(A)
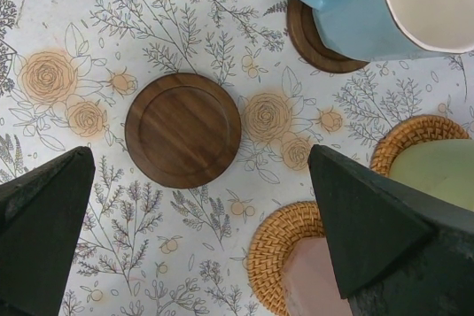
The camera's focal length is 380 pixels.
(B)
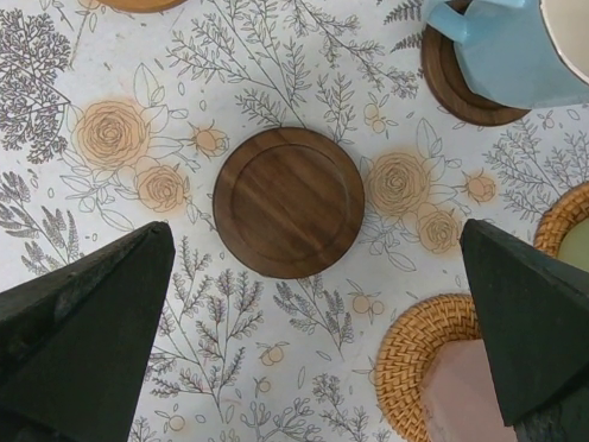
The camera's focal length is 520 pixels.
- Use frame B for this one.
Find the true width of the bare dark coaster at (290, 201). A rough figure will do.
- I'd say 0.09 m.
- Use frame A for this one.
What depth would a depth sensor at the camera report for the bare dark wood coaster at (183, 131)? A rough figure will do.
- It's about 0.30 m away.
